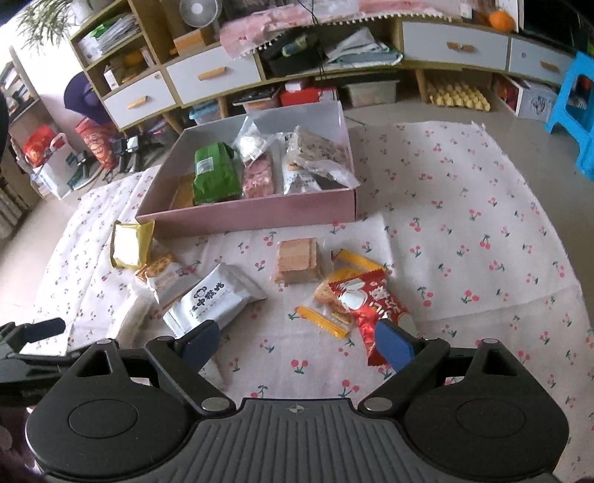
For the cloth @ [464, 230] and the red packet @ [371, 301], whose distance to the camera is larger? the cloth
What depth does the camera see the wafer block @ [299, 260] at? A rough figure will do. 0.24 metres
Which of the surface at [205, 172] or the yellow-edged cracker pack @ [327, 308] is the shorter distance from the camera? the yellow-edged cracker pack @ [327, 308]
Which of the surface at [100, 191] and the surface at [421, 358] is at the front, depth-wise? the surface at [421, 358]
